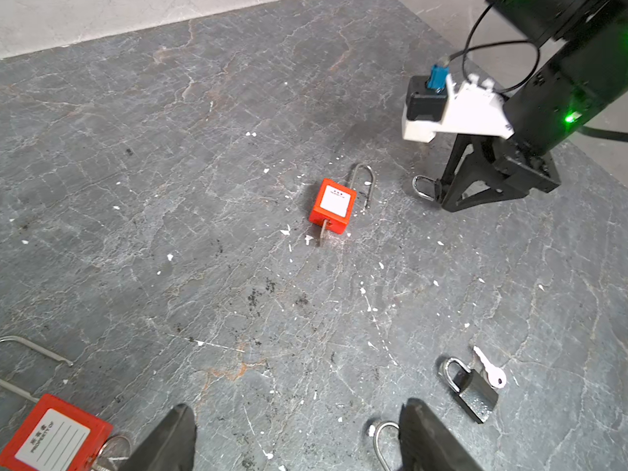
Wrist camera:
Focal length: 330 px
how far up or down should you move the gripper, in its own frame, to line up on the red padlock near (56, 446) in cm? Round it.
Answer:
11 down
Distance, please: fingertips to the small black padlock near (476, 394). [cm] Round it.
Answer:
26
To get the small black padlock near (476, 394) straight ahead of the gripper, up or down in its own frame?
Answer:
down
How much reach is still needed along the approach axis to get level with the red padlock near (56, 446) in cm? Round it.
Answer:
7
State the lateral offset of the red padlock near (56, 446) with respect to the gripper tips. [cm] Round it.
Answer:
15 to the left
